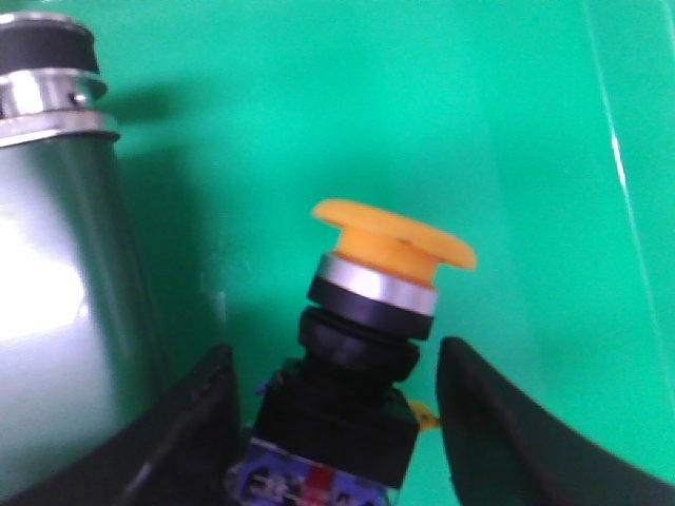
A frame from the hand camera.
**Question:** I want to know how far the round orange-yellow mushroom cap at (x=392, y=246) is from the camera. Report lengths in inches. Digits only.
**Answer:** 4.2

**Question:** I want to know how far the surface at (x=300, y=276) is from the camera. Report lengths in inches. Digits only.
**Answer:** 7.6

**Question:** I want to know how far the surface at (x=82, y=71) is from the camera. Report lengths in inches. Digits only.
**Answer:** 4.8

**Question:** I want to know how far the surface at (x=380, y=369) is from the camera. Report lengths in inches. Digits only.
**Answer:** 4.0

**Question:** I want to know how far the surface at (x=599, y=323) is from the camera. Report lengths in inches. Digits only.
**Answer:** 8.7

